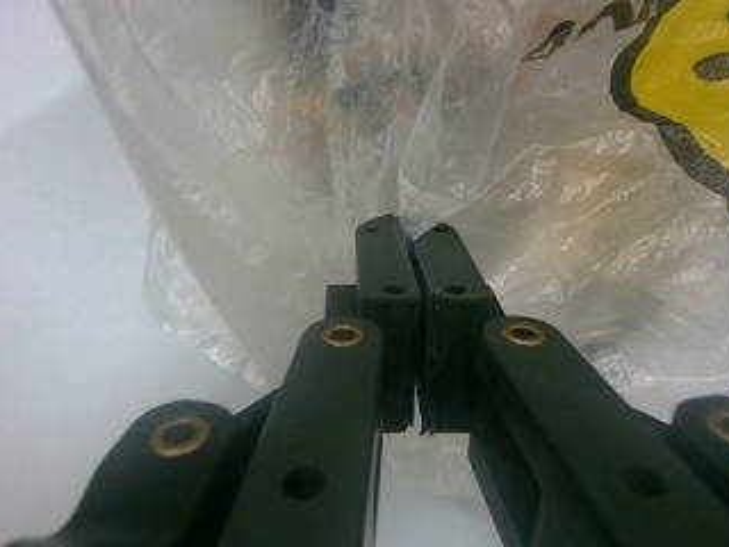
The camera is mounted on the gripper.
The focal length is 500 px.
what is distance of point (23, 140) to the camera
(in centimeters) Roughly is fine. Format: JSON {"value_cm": 21}
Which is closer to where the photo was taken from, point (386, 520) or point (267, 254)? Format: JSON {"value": "point (386, 520)"}
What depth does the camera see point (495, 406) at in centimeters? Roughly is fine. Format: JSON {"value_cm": 7}
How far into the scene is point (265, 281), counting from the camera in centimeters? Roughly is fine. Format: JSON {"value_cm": 17}
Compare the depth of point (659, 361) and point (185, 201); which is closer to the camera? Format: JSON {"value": "point (659, 361)"}
